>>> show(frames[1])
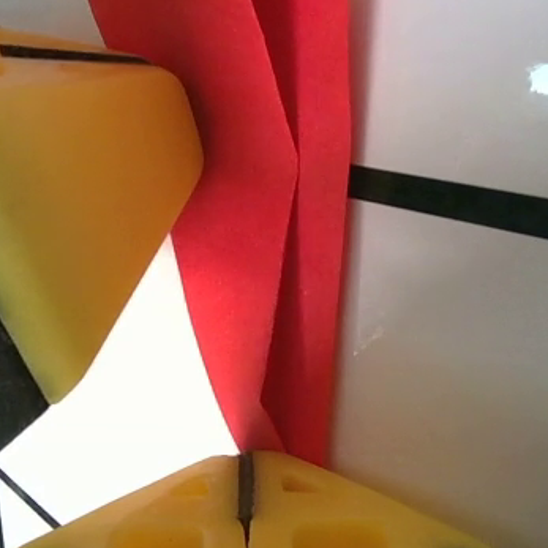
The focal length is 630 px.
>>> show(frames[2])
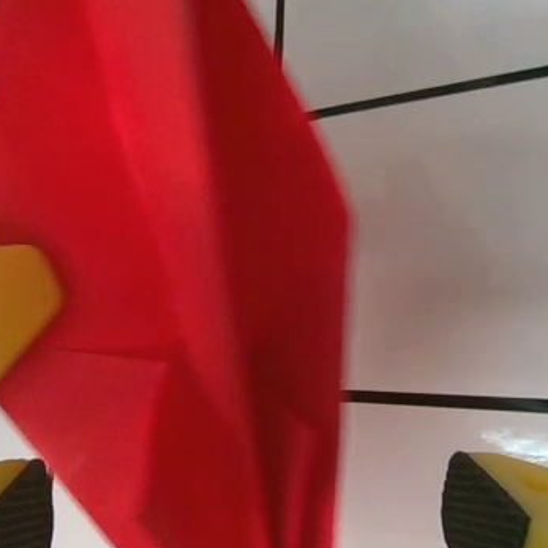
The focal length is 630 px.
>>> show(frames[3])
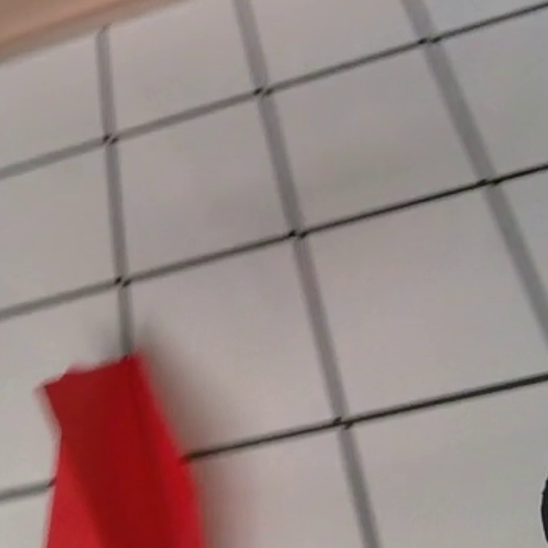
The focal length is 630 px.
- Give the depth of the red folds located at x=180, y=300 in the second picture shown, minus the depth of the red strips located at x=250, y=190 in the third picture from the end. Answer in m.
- 0.051 m
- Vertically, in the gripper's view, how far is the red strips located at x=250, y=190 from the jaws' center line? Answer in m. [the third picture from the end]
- Up by 0.044 m
